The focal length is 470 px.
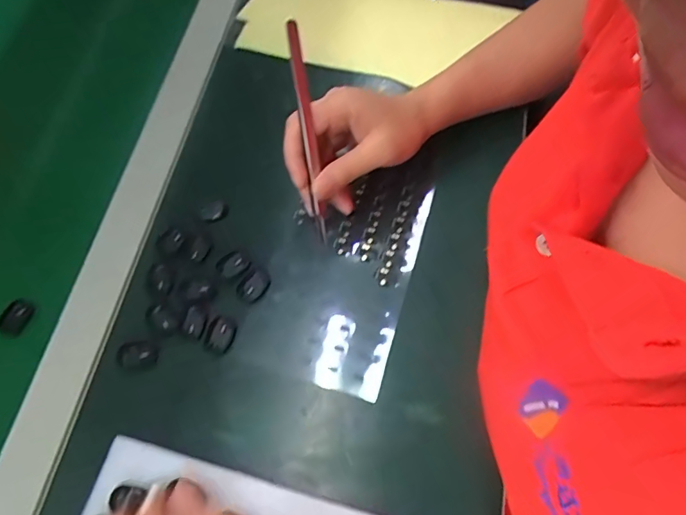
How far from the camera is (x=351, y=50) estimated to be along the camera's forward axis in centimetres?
61.6

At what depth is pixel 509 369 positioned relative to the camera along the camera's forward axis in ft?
0.837

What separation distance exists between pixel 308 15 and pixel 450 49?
0.256 meters

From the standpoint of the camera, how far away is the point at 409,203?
395 mm

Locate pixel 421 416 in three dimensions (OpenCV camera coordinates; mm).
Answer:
(54, 109, 324)

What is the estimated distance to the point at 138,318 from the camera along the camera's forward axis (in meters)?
0.367

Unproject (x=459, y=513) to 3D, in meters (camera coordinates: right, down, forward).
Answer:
(0.073, 0.161, 0.295)

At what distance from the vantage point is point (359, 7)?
58.5 cm

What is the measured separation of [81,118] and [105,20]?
0.321 metres

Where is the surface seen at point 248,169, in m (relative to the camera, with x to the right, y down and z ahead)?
(-0.111, -0.103, 0.557)

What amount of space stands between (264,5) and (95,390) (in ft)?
1.305

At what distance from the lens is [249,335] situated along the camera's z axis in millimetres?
358

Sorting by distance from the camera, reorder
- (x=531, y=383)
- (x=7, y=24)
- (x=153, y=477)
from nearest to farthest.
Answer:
(x=531, y=383) < (x=153, y=477) < (x=7, y=24)

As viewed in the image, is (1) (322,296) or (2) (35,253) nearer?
(1) (322,296)

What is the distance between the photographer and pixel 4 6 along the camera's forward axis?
0.628m

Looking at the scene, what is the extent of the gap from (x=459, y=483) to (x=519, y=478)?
72mm

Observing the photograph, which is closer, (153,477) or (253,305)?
(153,477)

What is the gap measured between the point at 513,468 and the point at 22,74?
94.8 centimetres

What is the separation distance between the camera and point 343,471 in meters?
0.312

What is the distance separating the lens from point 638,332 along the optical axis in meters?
0.159

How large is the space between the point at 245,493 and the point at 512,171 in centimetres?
27.4

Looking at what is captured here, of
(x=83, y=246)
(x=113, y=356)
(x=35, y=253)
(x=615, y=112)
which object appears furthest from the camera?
(x=83, y=246)

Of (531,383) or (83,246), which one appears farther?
(83,246)
